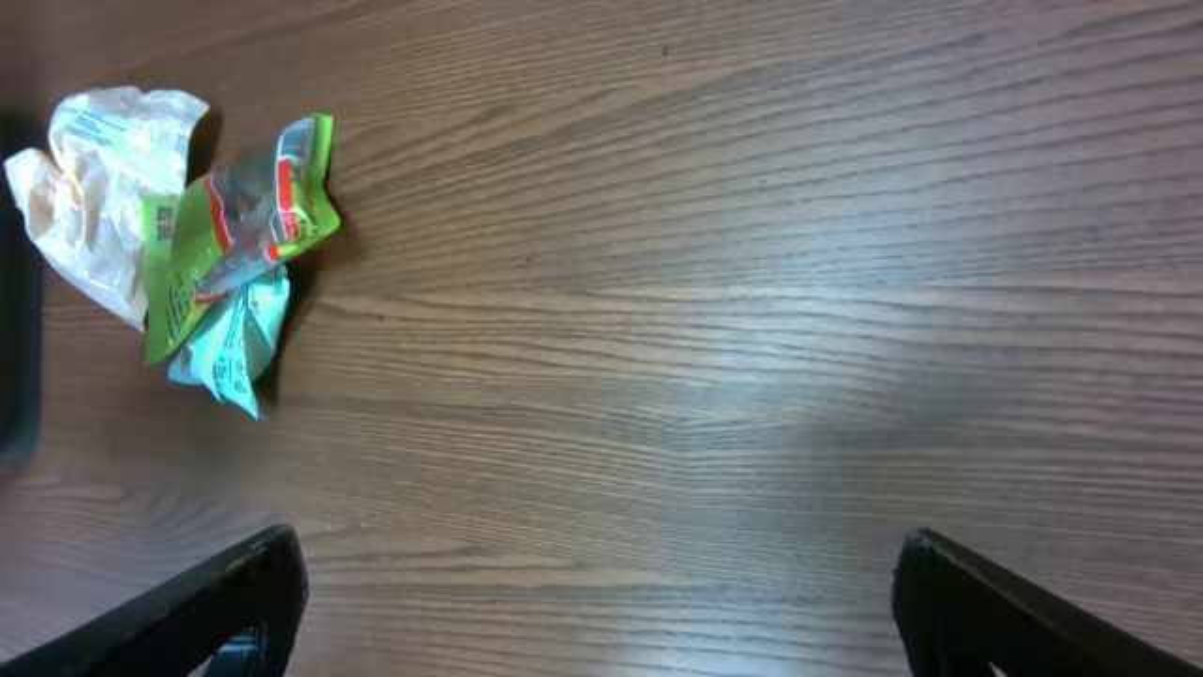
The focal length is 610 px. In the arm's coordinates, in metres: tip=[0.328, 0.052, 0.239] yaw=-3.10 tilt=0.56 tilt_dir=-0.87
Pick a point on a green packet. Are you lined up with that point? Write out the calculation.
Green packet: at (252, 213)
Where the gripper would land: (764, 403)
Gap right in the picture ≈ -0.337 m
Gap up in the picture ≈ 0.120 m
Picture right, in the arm's axes = (cos(yaw), sin(yaw)) = (cos(-3.10), sin(-3.10)) = (-0.999, -0.042)
Picture up, in the arm's axes = (-sin(yaw), cos(yaw)) = (0.042, -0.999)
Move = gap right × picture right + gap up × picture up = -0.337 × (-0.999, -0.042) + 0.120 × (0.042, -0.999) = (0.342, -0.106) m
Goal = tip + move = (0.328, 0.052) + (0.342, -0.106) = (0.670, -0.054) m
Length of the move = √(0.342² + (-0.106)²) = 0.358 m
Lined up (within 0.02 m)? 0.358 ≥ 0.02, so no
